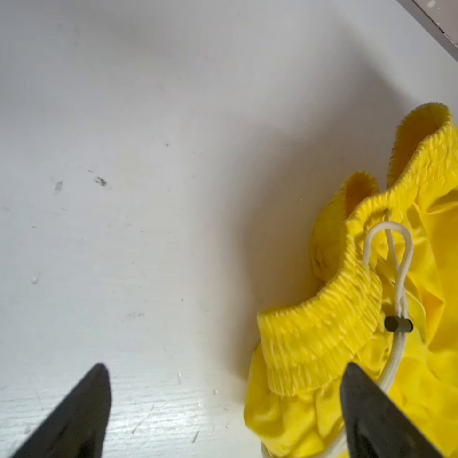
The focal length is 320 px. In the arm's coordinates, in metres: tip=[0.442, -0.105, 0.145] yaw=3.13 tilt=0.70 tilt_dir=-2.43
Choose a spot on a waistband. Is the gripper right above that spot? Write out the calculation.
Waistband: at (325, 336)
Where the gripper would land: (111, 276)
Error right in the image: about 0.097 m
Error up in the image: about -0.027 m
Image right, in the arm's axes = (cos(yaw), sin(yaw)) = (cos(3.13), sin(3.13)) = (-1.000, 0.012)
Image up, in the arm's axes = (-sin(yaw), cos(yaw)) = (-0.012, -1.000)
Move = error right * image right + error up * image up = 0.097 * (-1.000, 0.012) + (-0.027) * (-0.012, -1.000) = (-0.097, 0.028) m
New position = tip + move = (0.442, -0.105) + (-0.097, 0.028) = (0.345, -0.077) m
Distance to move = sqrt((-0.097)^2 + 0.028^2) = 0.101 m
Lined up (within 0.02 m)? 0.101 >= 0.02, so no
